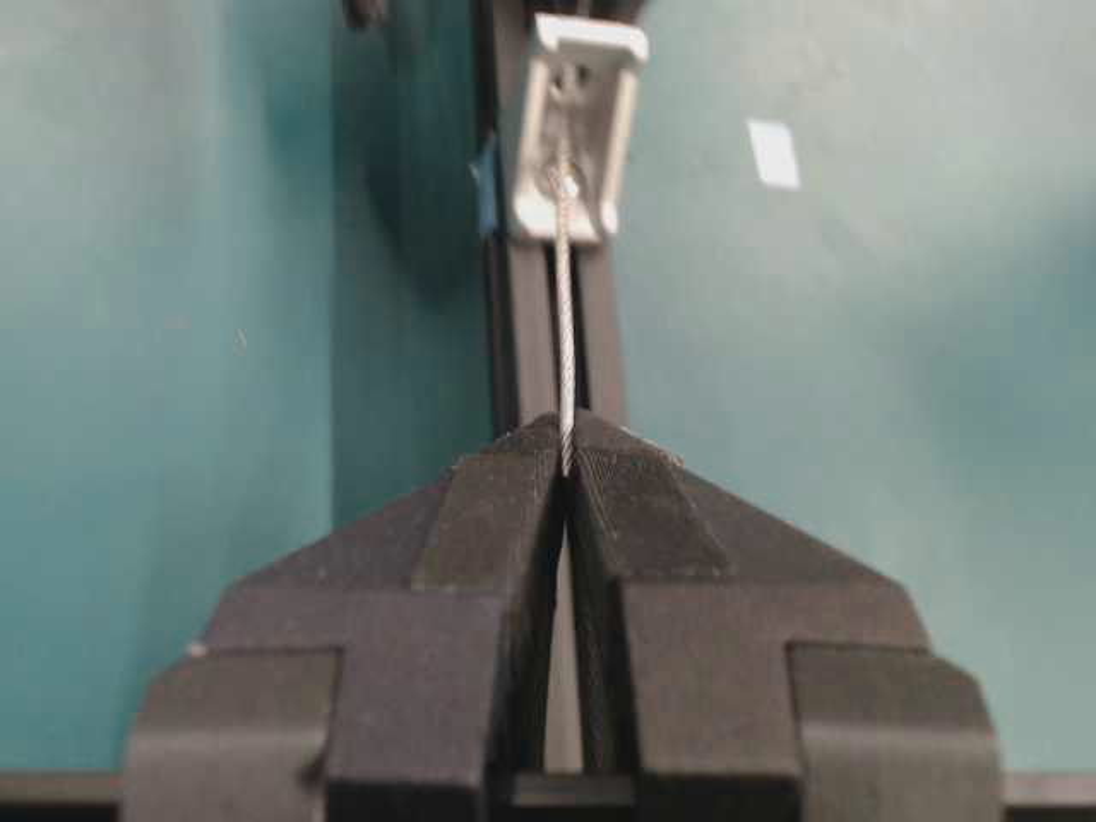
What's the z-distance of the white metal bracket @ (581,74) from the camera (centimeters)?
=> about 18.8 centimeters
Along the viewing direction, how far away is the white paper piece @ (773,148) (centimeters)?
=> about 26.5 centimeters
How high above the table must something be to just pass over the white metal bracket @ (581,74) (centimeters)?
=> about 6.4 centimeters
